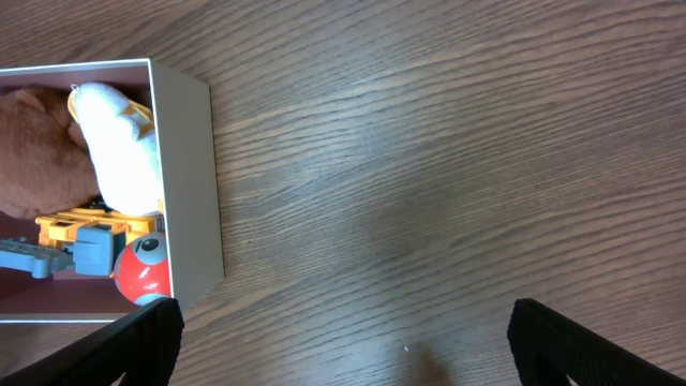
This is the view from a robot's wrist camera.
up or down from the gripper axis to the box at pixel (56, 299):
down
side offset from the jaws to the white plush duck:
left 17.9 cm
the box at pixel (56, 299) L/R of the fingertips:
left
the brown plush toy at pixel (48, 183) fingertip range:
30.6 cm
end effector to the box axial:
16.6 cm
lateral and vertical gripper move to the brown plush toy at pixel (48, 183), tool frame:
left 24.0 cm and down 4.0 cm
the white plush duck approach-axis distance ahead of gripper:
19.8 cm
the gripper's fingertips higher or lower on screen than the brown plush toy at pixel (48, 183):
lower
